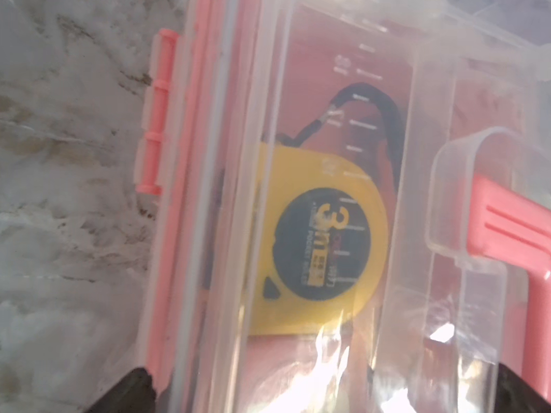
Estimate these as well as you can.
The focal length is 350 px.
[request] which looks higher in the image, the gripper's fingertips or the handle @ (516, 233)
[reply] The handle @ (516, 233) is higher in the image.
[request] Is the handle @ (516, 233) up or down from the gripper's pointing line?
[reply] It's up.
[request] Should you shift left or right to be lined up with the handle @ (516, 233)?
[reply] Confirmed: right.
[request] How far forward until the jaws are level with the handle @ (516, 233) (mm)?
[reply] 14 millimetres in the pointing direction.
